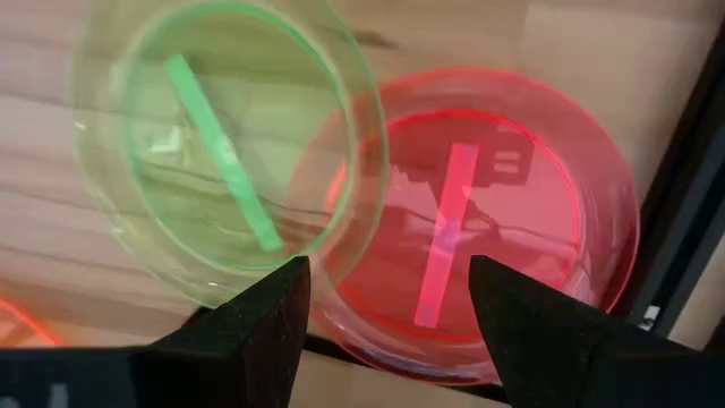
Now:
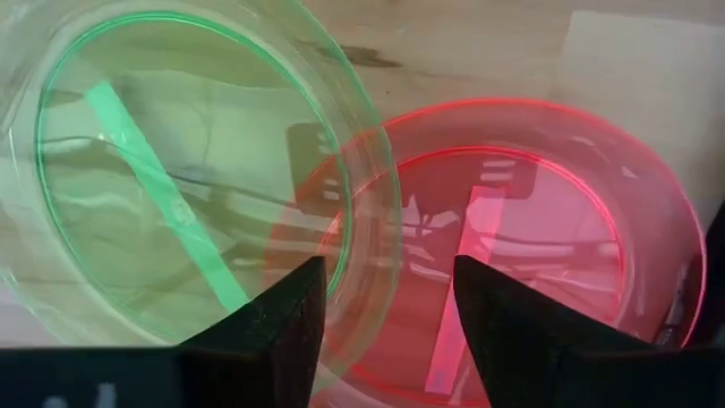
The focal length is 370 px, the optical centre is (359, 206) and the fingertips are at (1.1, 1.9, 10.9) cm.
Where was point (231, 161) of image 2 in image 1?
[265, 120]
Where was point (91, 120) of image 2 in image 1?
[167, 85]
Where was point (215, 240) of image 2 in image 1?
[252, 185]
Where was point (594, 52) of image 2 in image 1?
[549, 36]
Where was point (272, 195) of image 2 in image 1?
[293, 148]
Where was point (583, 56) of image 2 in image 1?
[540, 38]
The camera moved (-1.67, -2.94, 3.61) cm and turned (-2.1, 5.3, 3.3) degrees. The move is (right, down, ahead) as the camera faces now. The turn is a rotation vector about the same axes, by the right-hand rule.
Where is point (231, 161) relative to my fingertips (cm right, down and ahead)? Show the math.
Same point in image 1: (265, 120)
Lens distortion: small
With the camera's turn undone = (265, 120) rotated by (2.1, -5.3, -3.3) degrees = (221, 110)
Shift in y = 110 - 161 = -51 px
Pixels from centre = 110 - 206 = -96 px
Depth = (focal length * move down - pixels from centre * move ahead) / shift = (370 * (-2.94) - (-96) * 3.61) / (-51) = (-1087.8 - (-346.56)) / (-51) = -741.24 / (-51) = 14.5 cm
Right of the camera = (x - centre x) * depth / focal length = (231 - 359) * 14.5 / 370 = -5.0 cm
Down from the camera = (y - centre y) * depth / focal length = (161 - 206) * 14.5 / 370 = -1.8 cm
Offset = (right, down, depth) - fingertips = (-5.0, -1.8, 14.5) - (1.1, 1.9, 10.9) = (-6.1, -3.7, 3.6) cm
Between the fingers? no
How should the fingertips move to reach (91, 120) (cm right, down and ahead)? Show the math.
Same point in image 1: (167, 85)
Lens distortion: small
With the camera's turn undone = (167, 85) rotated by (2.1, -5.3, -3.3) degrees = (111, 76)
Shift in y = 76 - 120 = -44 px
Pixels from centre = 76 - 206 = -130 px
Depth = (focal length * move down - pixels from centre * move ahead) / shift = (370 * (-2.94) - (-130) * 3.61) / (-44) = (-1087.8 - (-469.3)) / (-44) = -618.5 / (-44) = 14.1 cm
Right of the camera ~ -10.4 cm
Down from the camera ~ -3.3 cm
Offset = (right, down, depth) - fingertips = (-10.4, -3.3, 14.1) - (1.1, 1.9, 10.9) = (-11.5, -5.2, 3.2) cm
Between the fingers? no
